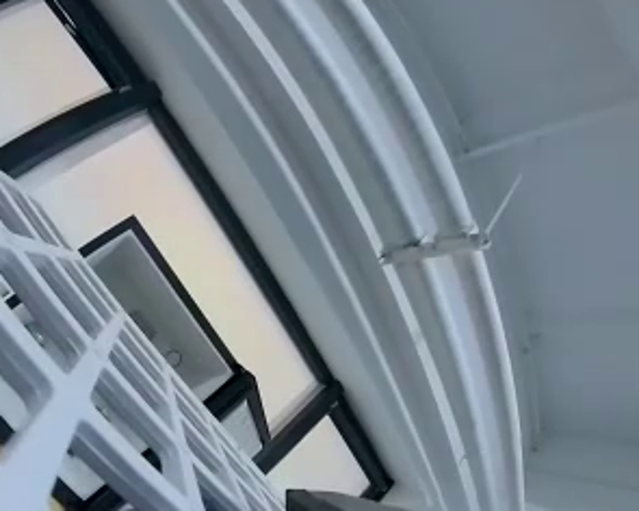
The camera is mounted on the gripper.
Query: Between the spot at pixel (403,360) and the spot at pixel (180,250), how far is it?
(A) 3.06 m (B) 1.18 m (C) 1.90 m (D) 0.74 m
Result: B
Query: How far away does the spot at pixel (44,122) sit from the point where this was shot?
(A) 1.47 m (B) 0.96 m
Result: B
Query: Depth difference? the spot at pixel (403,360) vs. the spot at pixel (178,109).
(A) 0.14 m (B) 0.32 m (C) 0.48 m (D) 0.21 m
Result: B
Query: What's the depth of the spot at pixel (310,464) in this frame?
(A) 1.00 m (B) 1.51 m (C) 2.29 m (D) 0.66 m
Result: B
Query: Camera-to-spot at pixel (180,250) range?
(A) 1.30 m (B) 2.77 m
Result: A
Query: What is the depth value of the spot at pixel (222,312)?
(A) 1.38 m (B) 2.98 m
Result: A
